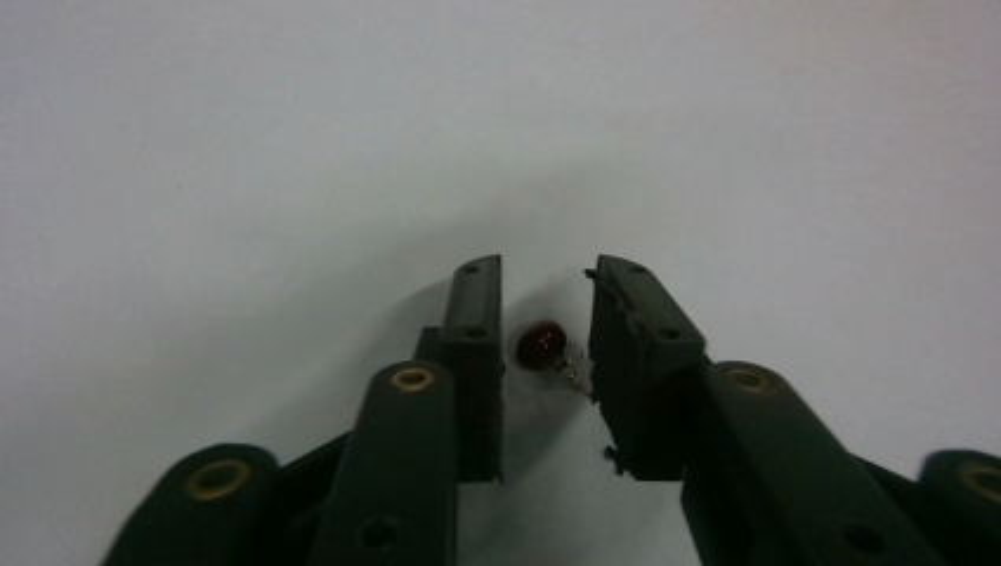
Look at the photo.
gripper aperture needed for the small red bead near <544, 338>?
around 1.1 cm
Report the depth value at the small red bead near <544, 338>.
around 11.4 cm
